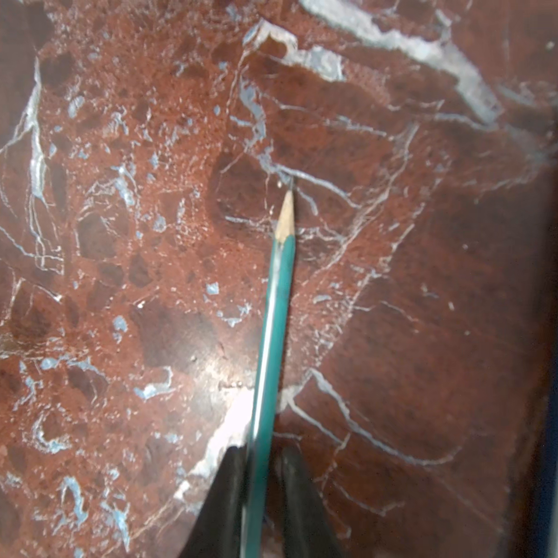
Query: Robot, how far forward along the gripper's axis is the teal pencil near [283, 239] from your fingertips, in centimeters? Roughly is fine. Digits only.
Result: 3
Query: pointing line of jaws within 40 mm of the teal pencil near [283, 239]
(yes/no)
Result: no
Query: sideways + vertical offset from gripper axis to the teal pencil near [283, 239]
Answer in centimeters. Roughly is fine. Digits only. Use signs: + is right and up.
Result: (1, 5)
